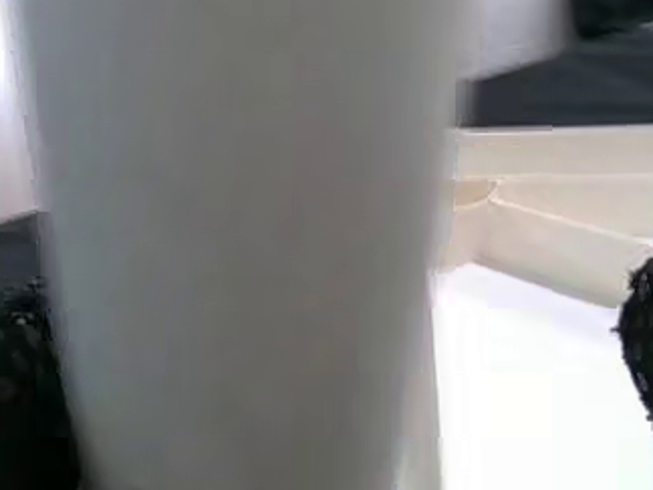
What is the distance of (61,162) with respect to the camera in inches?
2.38

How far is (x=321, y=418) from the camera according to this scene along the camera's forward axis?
6.7 centimetres

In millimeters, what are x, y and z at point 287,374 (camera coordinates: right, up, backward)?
(-3, -10, -64)

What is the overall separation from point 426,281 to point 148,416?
0.026 meters

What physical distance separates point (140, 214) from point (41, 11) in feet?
0.052

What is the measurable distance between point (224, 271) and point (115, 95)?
0.048 ft

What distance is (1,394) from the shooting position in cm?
6.8

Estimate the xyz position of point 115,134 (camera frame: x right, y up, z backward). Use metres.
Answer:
(-0.015, 0.008, -0.057)

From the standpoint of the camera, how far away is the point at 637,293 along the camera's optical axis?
9.6cm

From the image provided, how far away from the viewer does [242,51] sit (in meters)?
0.054

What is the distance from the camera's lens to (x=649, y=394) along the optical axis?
0.090 m

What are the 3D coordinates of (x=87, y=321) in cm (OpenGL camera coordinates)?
(-2.0, -0.6, -6.6)

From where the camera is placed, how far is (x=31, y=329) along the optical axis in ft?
0.243

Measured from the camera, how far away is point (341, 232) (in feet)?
0.199

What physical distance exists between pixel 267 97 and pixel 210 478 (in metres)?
0.033

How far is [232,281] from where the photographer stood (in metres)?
0.060
